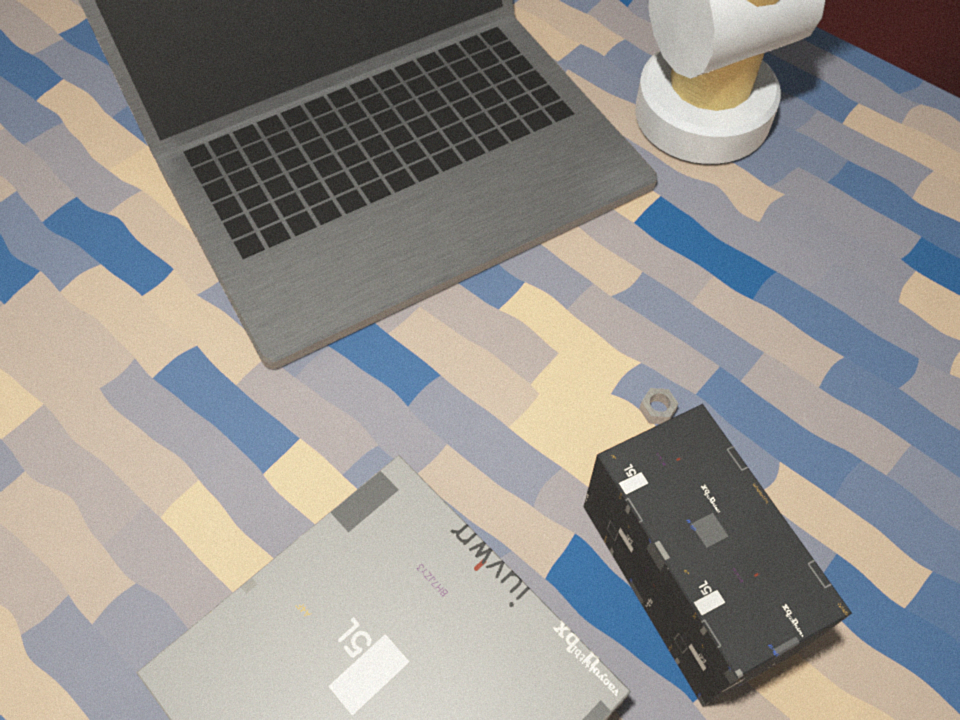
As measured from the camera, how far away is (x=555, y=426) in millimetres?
540

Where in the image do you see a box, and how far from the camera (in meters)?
[383,628], 0.441 meters

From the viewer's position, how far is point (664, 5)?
1.916 feet

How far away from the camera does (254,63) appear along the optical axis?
0.64 m

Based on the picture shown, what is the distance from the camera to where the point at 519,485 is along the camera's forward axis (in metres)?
0.52

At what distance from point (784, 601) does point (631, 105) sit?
1.334ft

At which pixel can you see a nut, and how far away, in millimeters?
(662, 398), 544 millimeters

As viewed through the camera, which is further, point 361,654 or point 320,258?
point 320,258

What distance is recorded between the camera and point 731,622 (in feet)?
1.33

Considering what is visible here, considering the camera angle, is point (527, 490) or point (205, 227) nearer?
point (527, 490)

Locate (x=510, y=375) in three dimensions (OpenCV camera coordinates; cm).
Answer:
(1.9, 1.0, 55.8)

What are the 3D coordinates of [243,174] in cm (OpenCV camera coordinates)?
(-16.7, -13.1, 62.7)

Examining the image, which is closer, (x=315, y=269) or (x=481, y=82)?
(x=315, y=269)

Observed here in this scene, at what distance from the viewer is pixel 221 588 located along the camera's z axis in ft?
1.61

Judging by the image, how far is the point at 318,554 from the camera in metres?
0.46

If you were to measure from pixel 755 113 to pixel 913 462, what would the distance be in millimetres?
261

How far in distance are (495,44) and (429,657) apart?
0.47 m

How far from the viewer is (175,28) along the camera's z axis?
601mm

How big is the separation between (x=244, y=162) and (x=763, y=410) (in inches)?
15.44
